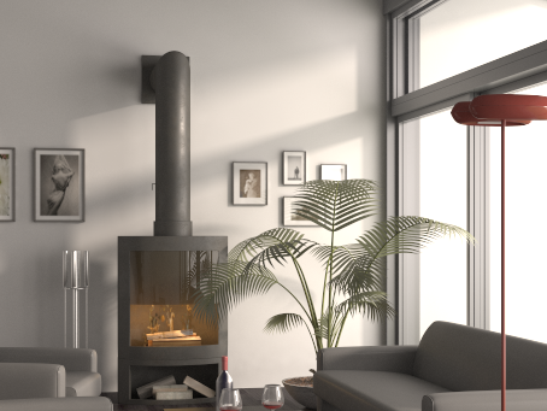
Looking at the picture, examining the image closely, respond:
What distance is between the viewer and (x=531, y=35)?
9.22 m

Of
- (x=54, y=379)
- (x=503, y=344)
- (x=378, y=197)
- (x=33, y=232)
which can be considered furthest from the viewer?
(x=378, y=197)

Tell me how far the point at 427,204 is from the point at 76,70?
3.09 m

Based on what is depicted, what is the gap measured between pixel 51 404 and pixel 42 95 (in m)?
4.27

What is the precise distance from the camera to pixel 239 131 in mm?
8678

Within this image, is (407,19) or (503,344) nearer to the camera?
(503,344)

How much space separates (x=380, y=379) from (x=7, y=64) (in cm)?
403

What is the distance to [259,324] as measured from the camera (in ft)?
28.5

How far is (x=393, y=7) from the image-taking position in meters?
8.68

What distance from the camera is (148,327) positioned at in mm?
7941

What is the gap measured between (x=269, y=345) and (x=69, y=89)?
8.53ft

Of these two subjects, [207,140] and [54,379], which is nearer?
[54,379]

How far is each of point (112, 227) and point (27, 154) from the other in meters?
0.87

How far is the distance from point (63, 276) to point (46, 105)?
1384 millimetres

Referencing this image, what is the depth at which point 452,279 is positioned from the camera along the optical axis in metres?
9.03

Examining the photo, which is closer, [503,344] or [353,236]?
[503,344]

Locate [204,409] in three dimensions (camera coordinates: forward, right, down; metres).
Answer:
(6.10, -0.40, 1.17)

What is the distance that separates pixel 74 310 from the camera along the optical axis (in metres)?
7.95

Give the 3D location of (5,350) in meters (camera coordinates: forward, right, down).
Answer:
(6.59, -1.67, 0.90)

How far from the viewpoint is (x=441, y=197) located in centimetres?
902

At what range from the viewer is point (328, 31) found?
348 inches

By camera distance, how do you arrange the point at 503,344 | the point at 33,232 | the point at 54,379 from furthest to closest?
the point at 33,232 > the point at 54,379 > the point at 503,344

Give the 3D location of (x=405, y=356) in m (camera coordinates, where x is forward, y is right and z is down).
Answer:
(6.71, 0.83, 0.95)
